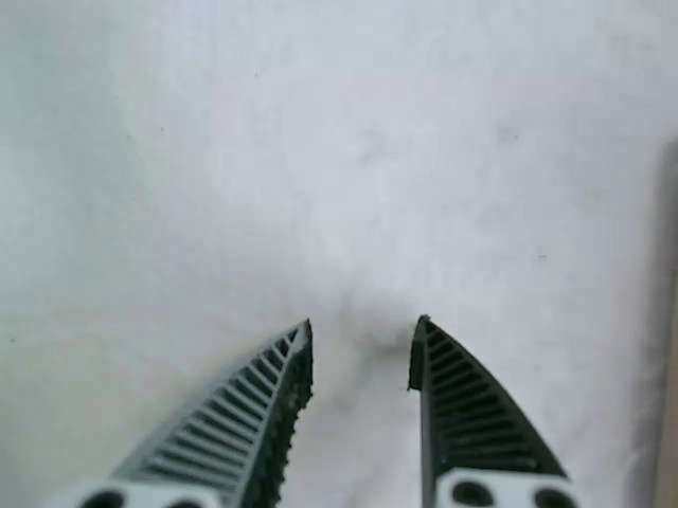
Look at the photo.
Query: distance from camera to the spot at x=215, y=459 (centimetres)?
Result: Somewhere near 8.2cm.
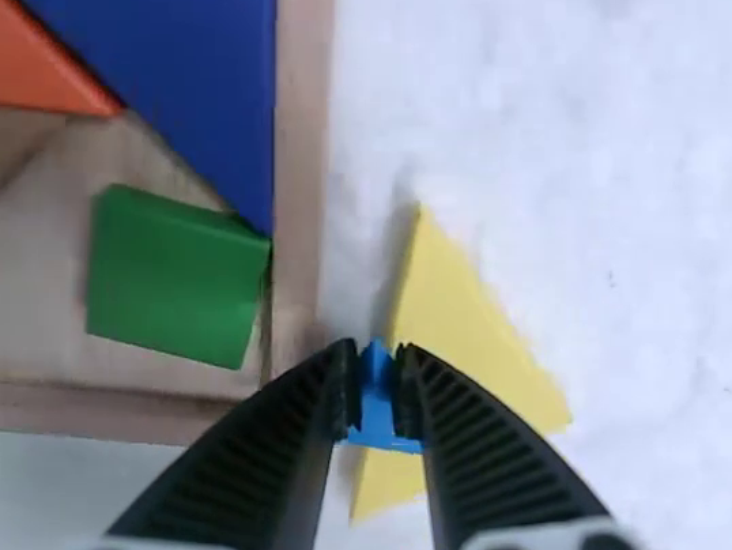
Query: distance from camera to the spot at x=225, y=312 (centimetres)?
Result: Somewhere near 13.5cm.
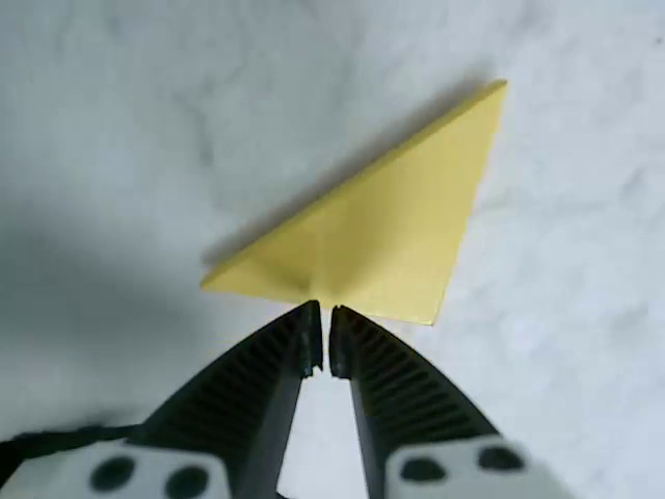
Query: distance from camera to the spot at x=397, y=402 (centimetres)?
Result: Somewhere near 9.1cm.
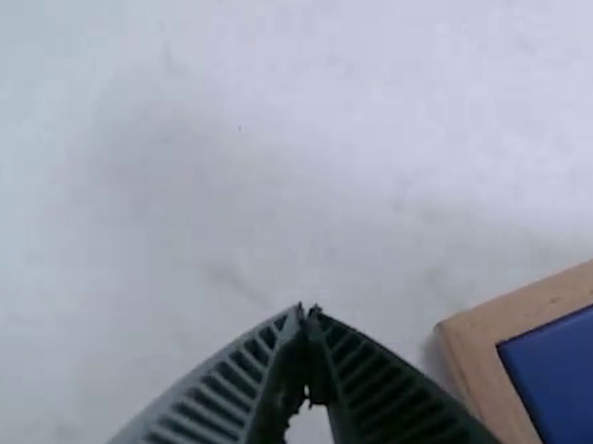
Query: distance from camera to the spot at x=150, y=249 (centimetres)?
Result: Somewhere near 16.2cm.
